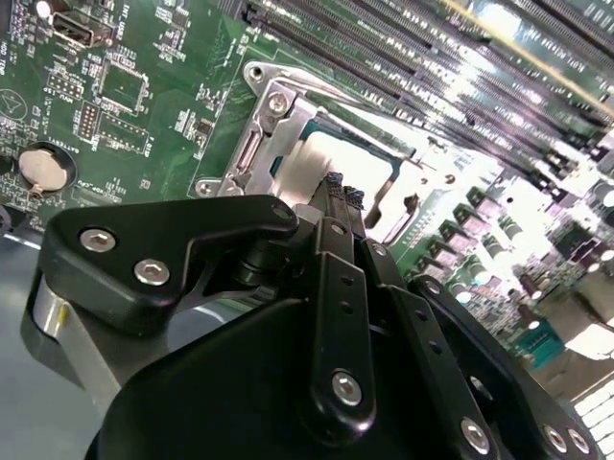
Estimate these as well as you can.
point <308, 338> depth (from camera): 7 centimetres
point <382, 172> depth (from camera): 16 centimetres
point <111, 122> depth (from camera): 16 centimetres
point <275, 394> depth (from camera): 6 centimetres
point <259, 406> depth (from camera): 6 centimetres
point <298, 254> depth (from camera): 11 centimetres
